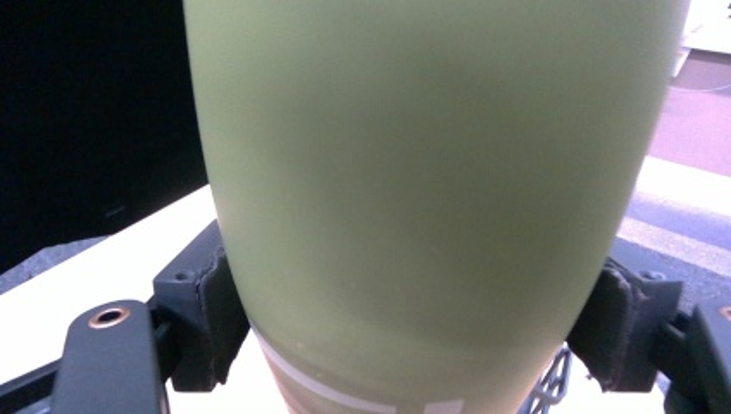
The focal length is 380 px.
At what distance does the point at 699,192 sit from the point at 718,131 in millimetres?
293

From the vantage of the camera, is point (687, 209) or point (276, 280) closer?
point (276, 280)

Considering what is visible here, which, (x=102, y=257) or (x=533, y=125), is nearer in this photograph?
(x=533, y=125)

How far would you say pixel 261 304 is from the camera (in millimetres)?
63

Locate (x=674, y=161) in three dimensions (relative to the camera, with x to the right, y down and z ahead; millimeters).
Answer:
(1061, -155, 1272)

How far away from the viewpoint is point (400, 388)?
0.063 metres

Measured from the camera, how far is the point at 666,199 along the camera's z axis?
4.710 feet

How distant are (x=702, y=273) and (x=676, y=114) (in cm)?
58.5

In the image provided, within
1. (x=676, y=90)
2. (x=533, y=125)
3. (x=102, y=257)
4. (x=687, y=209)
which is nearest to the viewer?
(x=533, y=125)

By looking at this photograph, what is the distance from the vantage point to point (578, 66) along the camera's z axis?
37mm

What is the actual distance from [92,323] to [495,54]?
0.072 m

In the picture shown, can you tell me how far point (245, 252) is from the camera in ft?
0.191

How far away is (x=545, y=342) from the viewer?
62 millimetres

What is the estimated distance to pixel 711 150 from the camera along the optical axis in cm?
120.7

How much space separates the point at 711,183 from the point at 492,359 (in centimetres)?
177.1

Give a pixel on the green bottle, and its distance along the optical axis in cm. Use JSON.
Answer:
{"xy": [431, 173], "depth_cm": 4.2}

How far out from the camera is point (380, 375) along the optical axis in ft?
0.201

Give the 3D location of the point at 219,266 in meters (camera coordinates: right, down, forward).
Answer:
(-0.029, 0.012, 0.074)
